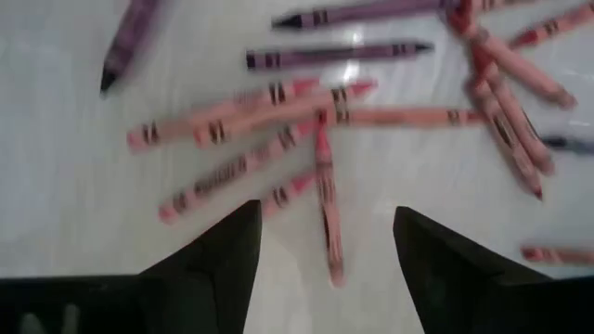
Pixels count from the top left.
Operator: If the picture loses rows of pixels from its top, does the purple crayon @ (279, 59) outlast the pink crayon @ (158, 133)?
Robot: no
Operator: If a box is put right beside the red crayon @ (325, 168) on its right-hand side in the picture, is it horizontally closer to the pink crayon @ (158, 133) than the red crayon @ (325, 168) is?
Robot: no
Operator: From the camera's perspective, should a hand pushing the pink crayon @ (158, 133) sideways toward the gripper start on its left or right side?
Robot: left
